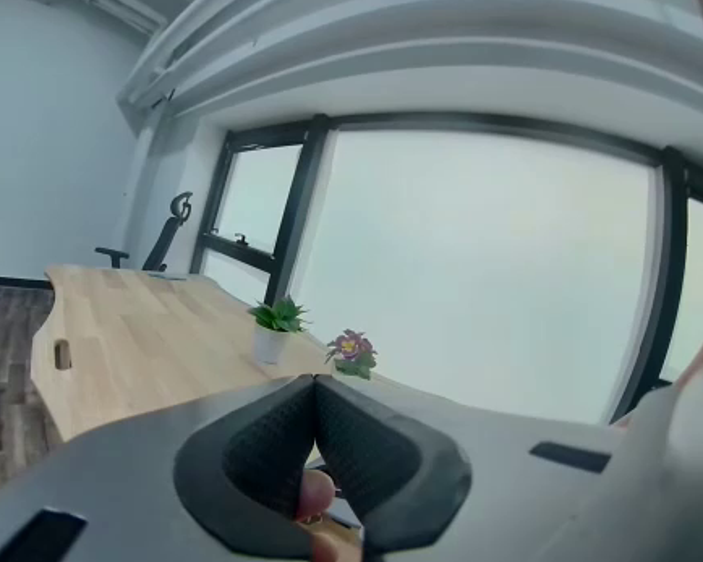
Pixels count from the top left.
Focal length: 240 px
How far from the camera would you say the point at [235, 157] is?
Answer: 1599 millimetres
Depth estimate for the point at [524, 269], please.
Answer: 922 millimetres
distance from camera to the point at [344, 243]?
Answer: 1240 millimetres
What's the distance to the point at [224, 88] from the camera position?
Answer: 1245 millimetres
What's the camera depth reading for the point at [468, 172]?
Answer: 1004 millimetres
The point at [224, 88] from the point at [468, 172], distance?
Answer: 1646 millimetres
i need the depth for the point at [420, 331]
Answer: 1083 millimetres
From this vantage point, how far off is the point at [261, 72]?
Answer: 1079 millimetres
